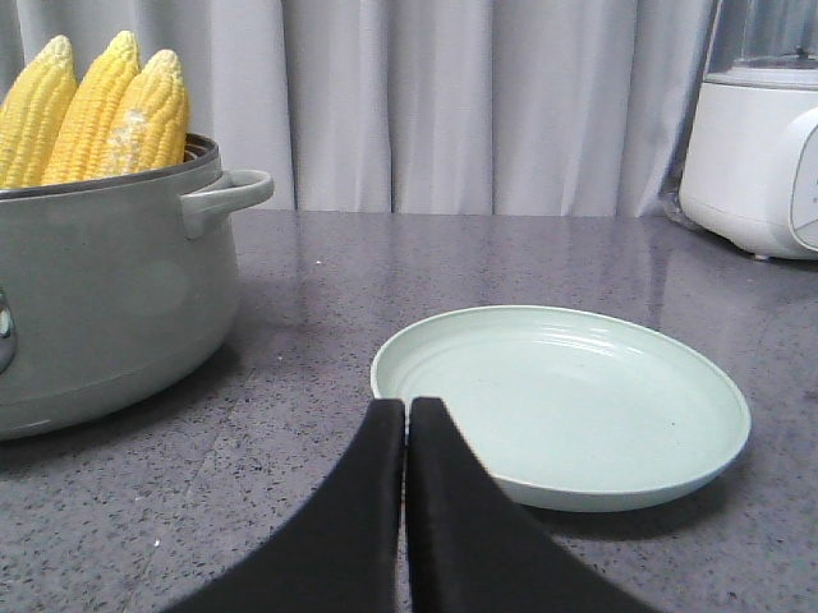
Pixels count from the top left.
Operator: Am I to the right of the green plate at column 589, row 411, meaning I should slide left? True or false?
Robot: False.
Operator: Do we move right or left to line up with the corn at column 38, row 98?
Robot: Left.
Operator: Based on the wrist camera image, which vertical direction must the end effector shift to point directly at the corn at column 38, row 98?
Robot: Up.
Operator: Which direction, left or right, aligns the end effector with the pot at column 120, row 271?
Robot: Left.
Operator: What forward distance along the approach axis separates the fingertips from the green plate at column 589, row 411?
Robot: 20.9cm.
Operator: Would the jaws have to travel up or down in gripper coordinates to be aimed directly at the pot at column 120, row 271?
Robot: Down.
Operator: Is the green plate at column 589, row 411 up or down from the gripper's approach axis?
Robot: Down.
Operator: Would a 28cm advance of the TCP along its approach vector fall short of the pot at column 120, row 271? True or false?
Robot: False.
